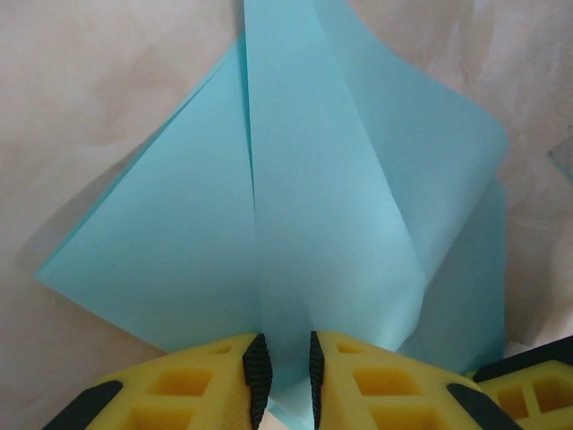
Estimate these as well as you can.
The 3D distance between the blue paper at (340,224) and the spot at (525,385) comes to 0.075 m.
The range from the camera to the blue paper at (340,224) is 0.094 m.
From the viewpoint of this photo, the spot at (536,87) is 0.128 m away.
The distance between the lens and the spot at (354,18) is 0.091 m.
